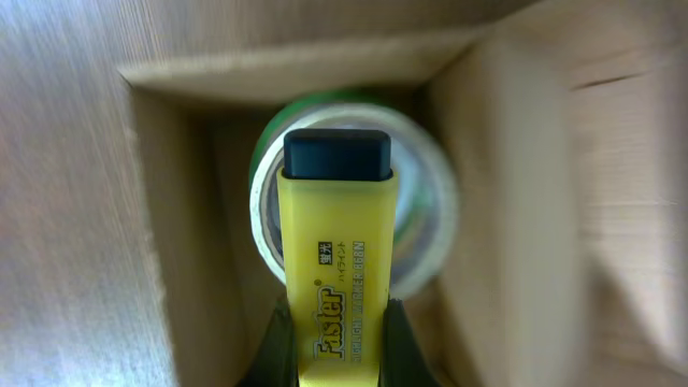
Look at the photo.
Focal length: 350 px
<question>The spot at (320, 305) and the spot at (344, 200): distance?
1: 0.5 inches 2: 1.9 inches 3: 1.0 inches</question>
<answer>3: 1.0 inches</answer>
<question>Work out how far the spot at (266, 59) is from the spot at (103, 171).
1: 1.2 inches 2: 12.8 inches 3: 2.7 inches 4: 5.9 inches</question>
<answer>4: 5.9 inches</answer>
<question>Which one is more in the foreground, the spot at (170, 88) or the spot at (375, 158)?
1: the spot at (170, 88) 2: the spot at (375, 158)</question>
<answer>2: the spot at (375, 158)</answer>
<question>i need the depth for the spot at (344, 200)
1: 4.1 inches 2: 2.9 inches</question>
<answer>2: 2.9 inches</answer>
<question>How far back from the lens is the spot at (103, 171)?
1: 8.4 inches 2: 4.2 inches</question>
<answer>1: 8.4 inches</answer>
